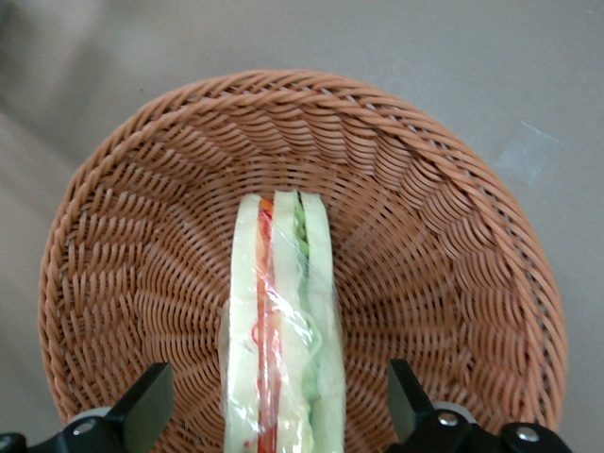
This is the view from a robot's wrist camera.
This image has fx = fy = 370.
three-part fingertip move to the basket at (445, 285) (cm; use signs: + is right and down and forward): +9.6, -1.2, +5.5
